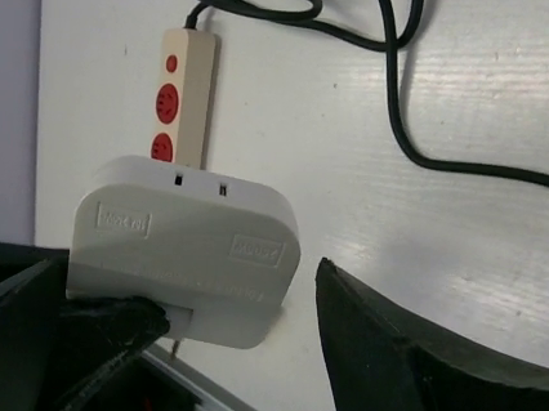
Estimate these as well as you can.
Query: How wide is the grey adapter plug located at (202, 242), so I know how far to open the claw (cm)? A rough figure will do. Leave out the unit.
Result: 5
Query: Please report the distance between the lens and the grey adapter plug located at (202, 242). I need it in cm. A rough figure will do. Leave out the unit.
Result: 14
Query: Estimate the actual length of the grey adapter plug located at (202, 242). I need it in cm. A rough figure will do. Leave out the unit.
Result: 6
